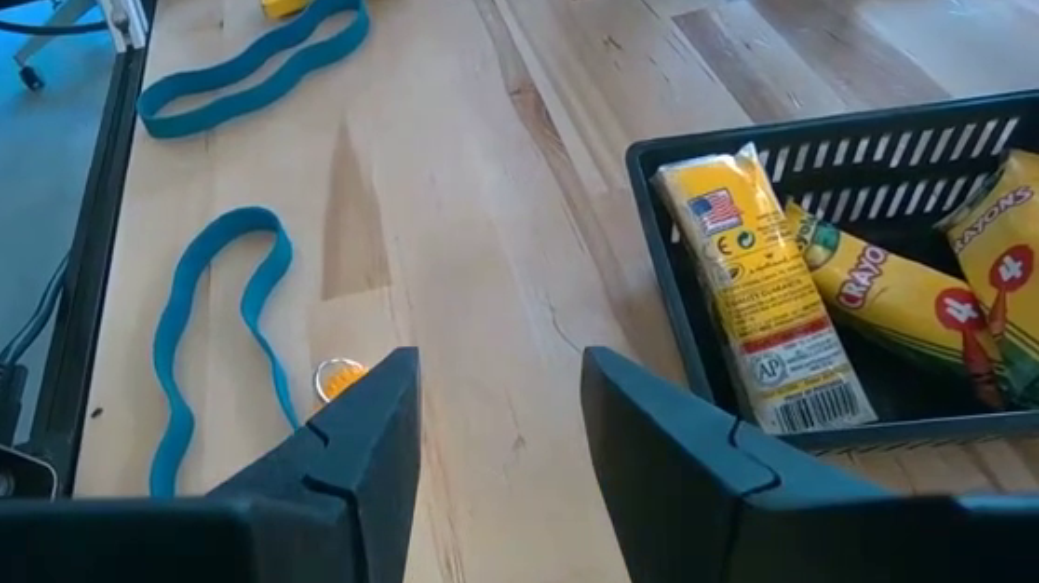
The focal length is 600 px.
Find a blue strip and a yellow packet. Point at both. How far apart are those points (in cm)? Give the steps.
Blue strip: at (196, 81), depth ≈ 36.1 cm
Yellow packet: at (797, 377), depth ≈ 18.3 cm
Difference across the image ≈ 29.8 cm
Depth difference = 36.1 − 18.3 = 17.8 cm
Distance = √(difference across the image² + depth difference²) = √(29.8² + 17.8²) = 34.7 cm
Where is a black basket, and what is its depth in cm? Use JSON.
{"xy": [879, 168], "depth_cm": 21.7}
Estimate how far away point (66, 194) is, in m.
1.57
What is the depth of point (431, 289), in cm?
25.5
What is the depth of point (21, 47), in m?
2.08
